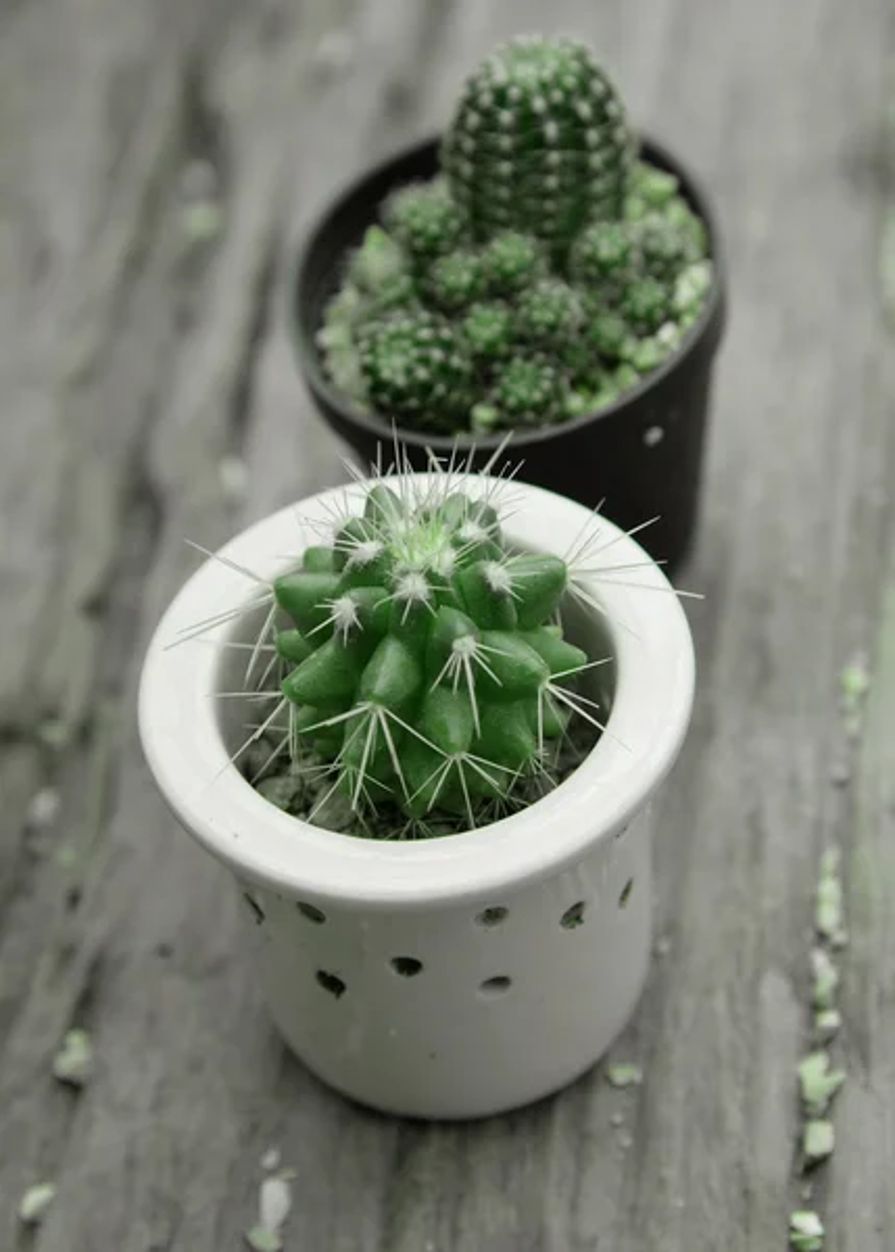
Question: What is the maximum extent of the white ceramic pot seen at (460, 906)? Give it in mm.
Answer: 87 mm

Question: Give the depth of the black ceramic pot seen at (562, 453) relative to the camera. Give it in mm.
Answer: 355 mm

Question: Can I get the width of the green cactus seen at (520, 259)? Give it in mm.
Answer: 61 mm

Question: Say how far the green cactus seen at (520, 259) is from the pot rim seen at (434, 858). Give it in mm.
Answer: 118 mm

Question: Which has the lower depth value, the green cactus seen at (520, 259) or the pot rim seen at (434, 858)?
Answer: the pot rim

